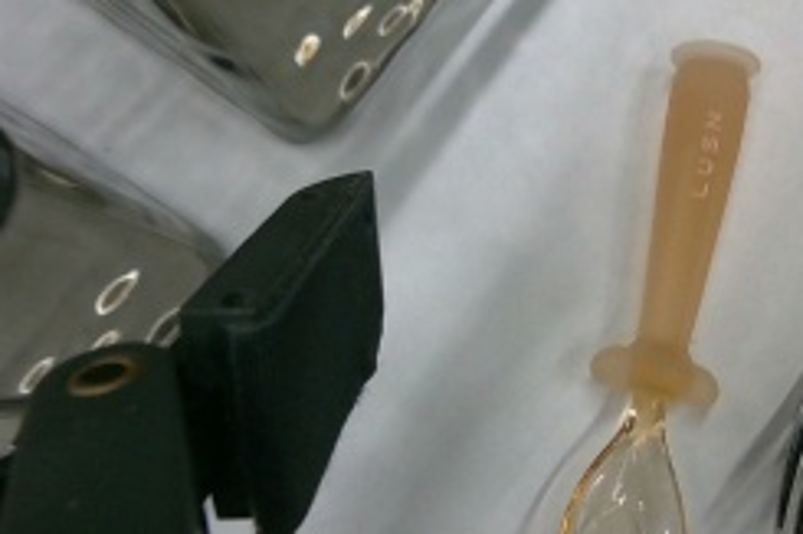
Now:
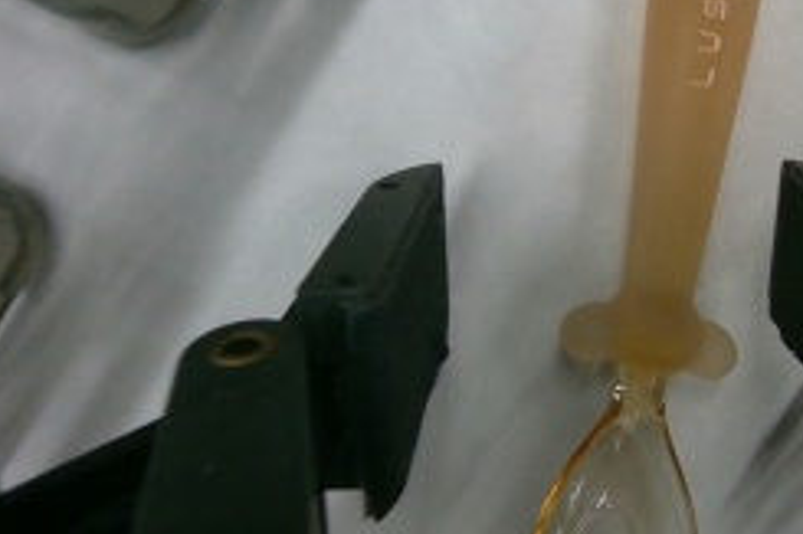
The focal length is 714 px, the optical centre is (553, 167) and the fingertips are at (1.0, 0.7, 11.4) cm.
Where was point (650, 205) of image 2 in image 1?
[659, 279]
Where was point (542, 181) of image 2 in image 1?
[582, 258]
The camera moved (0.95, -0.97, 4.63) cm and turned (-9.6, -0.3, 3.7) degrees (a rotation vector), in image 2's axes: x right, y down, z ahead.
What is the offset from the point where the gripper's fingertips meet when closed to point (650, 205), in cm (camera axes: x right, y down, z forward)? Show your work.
In image 1: (659, 279)
Lens distortion: small
Without the rotation = (659, 279) rotated by (9.6, 0.3, -3.7) degrees = (665, 151)
Shift in y = 151 - 205 = -54 px
Pixels from centre = 151 - 167 = -16 px
Depth = (focal length * move down - pixels from centre * move ahead) / shift = (714 * (-0.97) - (-16) * 4.63) / (-54) = (-692.58 - (-74.08)) / (-54) = -618.5 / (-54) = 11.5 cm
Right of the camera = (x - centre x) * depth / focal length = (650 - 553) * 11.5 / 714 = 1.6 cm
Down from the camera = (y - centre y) * depth / focal length = (205 - 167) * 11.5 / 714 = 0.6 cm
Offset = (right, down, depth) - fingertips = (1.6, 0.6, 11.5) - (1.0, 0.7, 11.4) = (0.6, -0.1, 0.1) cm
If I closed now, would that point be between the fingertips? yes
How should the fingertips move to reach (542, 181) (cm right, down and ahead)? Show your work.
In image 1: (582, 258)
Lens distortion: small
Without the rotation = (582, 258) rotated by (9.6, 0.3, -3.7) degrees = (587, 136)
Shift in x = 587 - 542 = 45 px
Pixels from centre = 587 - 553 = 34 px
Depth = (focal length * move right - pixels from centre * move ahead) / shift = (714 * 0.95 - 34 * 4.63) / 45 = (678.3 - 157.42) / 45 = 520.88 / 45 = 11.6 cm
Right of the camera = (x - centre x) * depth / focal length = (542 - 553) * 11.6 / 714 = -0.2 cm
Down from the camera = (y - centre y) * depth / focal length = (181 - 167) * 11.6 / 714 = 0.2 cm
Offset = (right, down, depth) - fingertips = (-0.2, 0.2, 11.6) - (1.0, 0.7, 11.4) = (-1.2, -0.5, 0.2) cm
If I closed now, would that point be between the fingertips? yes
